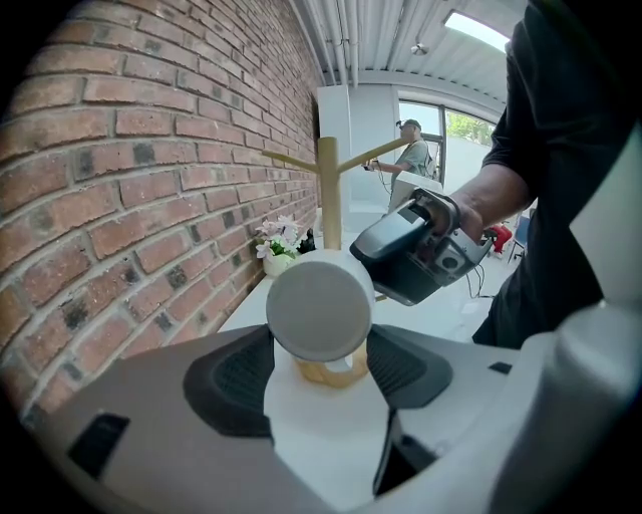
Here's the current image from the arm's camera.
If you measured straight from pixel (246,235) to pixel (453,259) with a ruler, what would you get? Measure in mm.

The vector from pixel (246,235) to pixel (453,259) has a length of 500 mm.

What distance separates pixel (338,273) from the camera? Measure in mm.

In this image, the depth of pixel (338,273) is roughly 74 mm.

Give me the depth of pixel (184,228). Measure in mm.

Judging by eye, pixel (184,228) is 242 mm from the camera.

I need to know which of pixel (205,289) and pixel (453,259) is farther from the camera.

Comparing how far pixel (205,289) and pixel (453,259) are from the camera, the farther is pixel (205,289).

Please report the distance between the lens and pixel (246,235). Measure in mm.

From where the picture was taken, pixel (246,235) is about 449 mm away.

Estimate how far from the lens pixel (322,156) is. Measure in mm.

Pixel (322,156) is at a depth of 128 mm.

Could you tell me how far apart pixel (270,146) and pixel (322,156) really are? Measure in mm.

The distance of pixel (270,146) from pixel (322,156) is about 577 mm.

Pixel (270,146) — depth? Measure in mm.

The scene depth at pixel (270,146) is 530 mm.

